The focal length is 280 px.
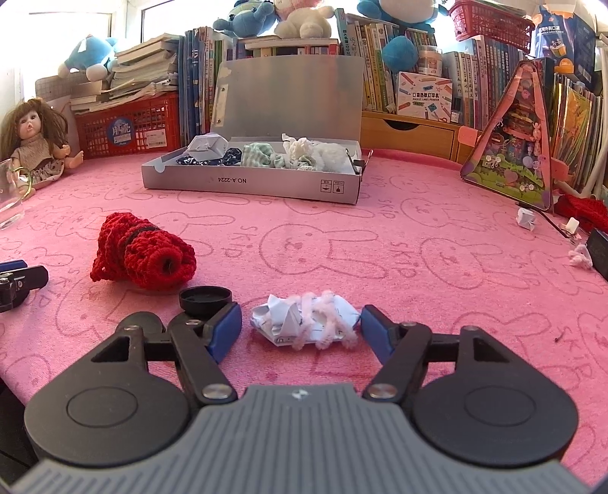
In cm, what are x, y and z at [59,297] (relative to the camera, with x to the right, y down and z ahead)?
(-19.5, 4.5, 16.4)

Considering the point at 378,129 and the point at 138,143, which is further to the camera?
the point at 138,143

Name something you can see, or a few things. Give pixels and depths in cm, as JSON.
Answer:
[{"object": "grey box", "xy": [250, 180], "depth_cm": 33.0}, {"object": "crumpled paper wad", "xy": [304, 319], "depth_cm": 14.6}]

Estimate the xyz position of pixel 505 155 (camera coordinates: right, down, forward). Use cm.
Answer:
(35.5, -14.9, 37.9)

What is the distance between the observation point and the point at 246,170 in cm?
32.4

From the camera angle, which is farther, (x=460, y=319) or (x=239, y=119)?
(x=239, y=119)

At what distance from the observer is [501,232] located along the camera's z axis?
0.278 metres

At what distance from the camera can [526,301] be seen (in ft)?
0.571

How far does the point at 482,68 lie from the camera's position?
1.426 feet

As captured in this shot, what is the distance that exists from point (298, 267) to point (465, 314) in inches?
5.10

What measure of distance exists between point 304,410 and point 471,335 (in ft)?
0.202

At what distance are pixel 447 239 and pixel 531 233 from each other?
0.154m

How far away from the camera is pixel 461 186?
0.417 m

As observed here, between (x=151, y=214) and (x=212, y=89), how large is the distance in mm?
412

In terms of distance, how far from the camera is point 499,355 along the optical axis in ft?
0.214

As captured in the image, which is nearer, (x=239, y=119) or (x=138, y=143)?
(x=239, y=119)

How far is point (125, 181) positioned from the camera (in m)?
0.404

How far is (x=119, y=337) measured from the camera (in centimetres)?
7.7
